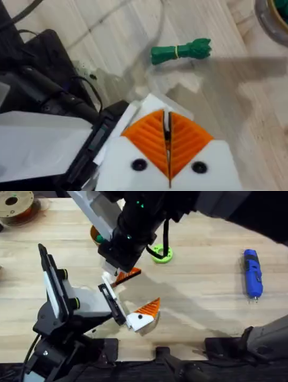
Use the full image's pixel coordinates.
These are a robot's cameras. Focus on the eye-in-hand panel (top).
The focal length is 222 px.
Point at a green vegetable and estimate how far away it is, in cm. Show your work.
Pixel: (179, 51)
Opposite edges: (150, 55), (210, 47)
Span in the image = √((210 - 150)² + (55 - 47)²) = 61 px
Real span ≈ 9.6 cm
Distance = focal length · real span / span in the image = 222 · 9.6 / 61 = 34.9 cm
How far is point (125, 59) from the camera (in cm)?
39.6
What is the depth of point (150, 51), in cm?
38.5
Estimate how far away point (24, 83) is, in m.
0.224
